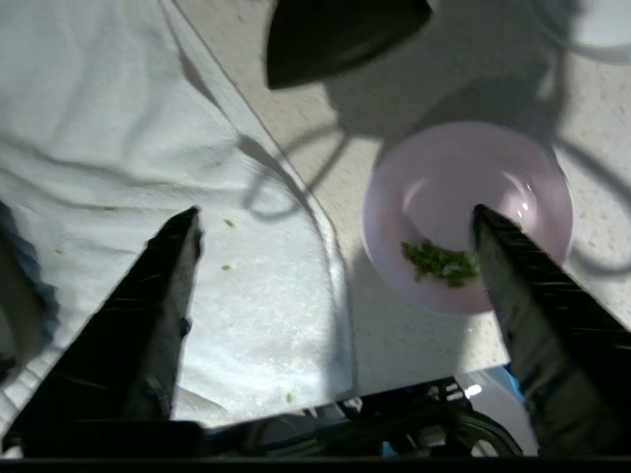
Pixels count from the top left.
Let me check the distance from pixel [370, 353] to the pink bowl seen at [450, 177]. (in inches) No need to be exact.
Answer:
roughly 6in
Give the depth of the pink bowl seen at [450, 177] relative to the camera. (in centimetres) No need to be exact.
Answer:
roughly 28cm
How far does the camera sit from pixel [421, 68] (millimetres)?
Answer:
roughly 271mm
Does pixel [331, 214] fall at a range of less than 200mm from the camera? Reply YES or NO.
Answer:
NO
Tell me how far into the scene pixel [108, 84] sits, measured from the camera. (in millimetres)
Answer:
roughly 320mm
